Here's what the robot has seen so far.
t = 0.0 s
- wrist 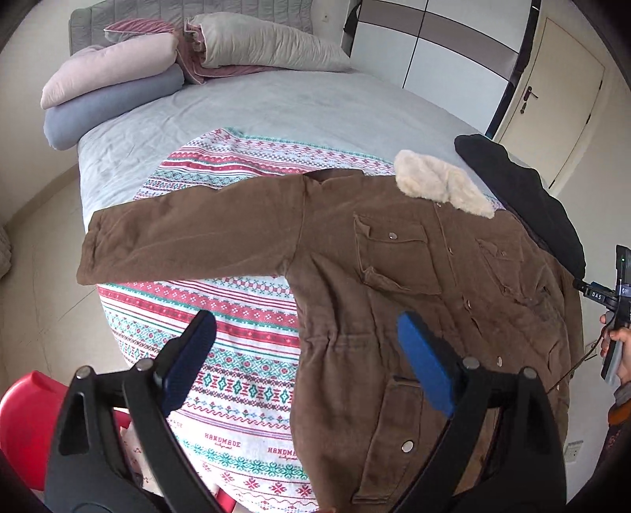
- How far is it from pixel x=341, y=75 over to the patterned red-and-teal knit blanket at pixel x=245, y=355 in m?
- ~1.421 m
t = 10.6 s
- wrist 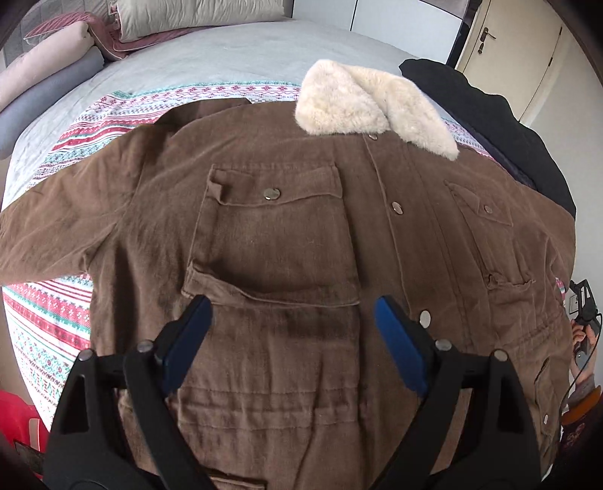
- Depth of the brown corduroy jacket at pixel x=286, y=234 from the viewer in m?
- ~0.172 m
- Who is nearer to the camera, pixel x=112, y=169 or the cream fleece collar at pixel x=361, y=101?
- pixel x=112, y=169
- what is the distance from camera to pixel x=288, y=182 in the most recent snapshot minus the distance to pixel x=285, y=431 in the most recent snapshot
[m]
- ~0.094 m
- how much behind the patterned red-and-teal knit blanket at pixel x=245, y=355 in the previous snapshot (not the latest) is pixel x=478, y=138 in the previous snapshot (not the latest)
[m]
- ~0.374 m
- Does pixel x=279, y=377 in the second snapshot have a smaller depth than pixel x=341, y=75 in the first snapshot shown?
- yep
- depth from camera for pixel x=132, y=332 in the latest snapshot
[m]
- ~0.127 m
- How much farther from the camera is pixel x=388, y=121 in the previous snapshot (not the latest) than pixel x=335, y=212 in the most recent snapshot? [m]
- 0.554 m
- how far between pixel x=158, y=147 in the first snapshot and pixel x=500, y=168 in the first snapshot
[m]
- ~0.952 m
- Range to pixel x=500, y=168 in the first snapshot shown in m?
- ~0.533 m
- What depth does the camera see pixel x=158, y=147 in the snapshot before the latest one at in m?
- ~0.474 m
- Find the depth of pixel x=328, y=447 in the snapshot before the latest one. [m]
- ~0.169 m
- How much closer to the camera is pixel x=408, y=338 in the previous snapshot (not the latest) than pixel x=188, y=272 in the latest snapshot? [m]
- 0.056 m
